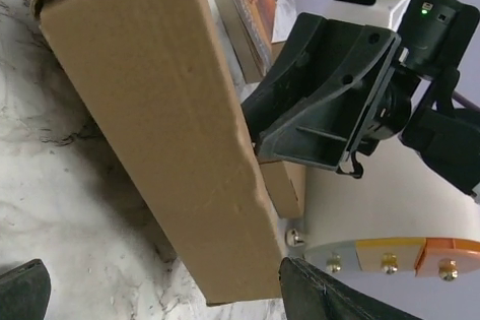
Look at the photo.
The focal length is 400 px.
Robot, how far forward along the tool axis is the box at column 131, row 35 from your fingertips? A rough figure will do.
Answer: 5 cm more.
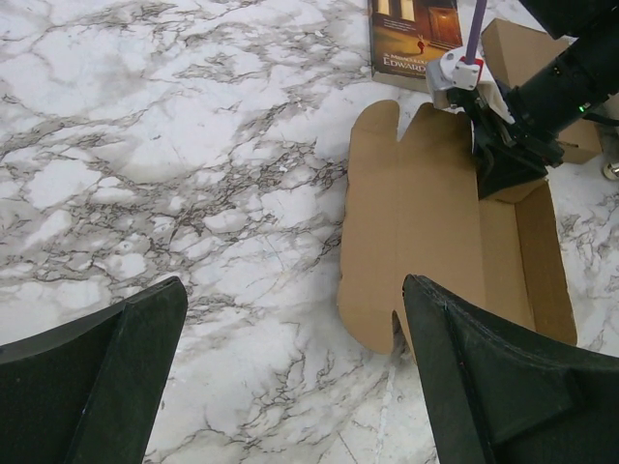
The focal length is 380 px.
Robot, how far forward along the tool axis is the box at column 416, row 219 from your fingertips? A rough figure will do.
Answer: 16 cm more.
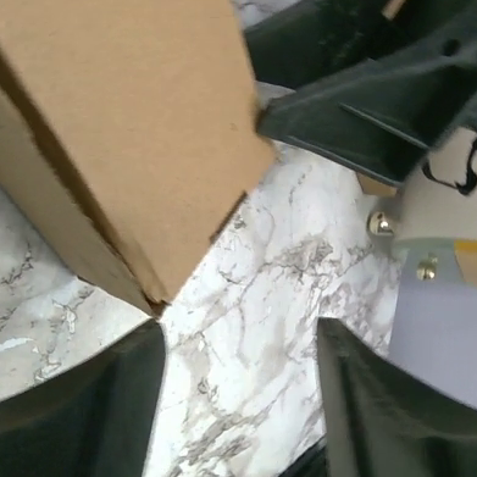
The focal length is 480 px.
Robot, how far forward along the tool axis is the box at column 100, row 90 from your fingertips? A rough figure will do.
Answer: 4 cm more.
